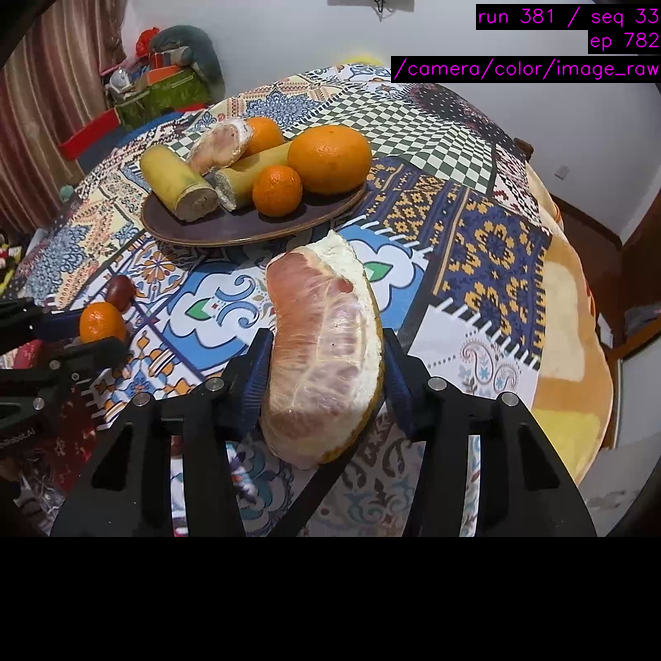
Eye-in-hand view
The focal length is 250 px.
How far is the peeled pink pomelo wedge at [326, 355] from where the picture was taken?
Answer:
~98 millimeters
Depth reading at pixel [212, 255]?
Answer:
~166 millimeters
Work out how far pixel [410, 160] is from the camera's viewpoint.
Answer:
~238 millimeters
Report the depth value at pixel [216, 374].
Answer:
~113 millimeters
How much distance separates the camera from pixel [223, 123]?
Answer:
~171 millimeters
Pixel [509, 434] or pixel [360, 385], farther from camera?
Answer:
Pixel [360, 385]
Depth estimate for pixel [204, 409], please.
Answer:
~63 millimeters
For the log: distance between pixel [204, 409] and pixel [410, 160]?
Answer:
~269 millimeters
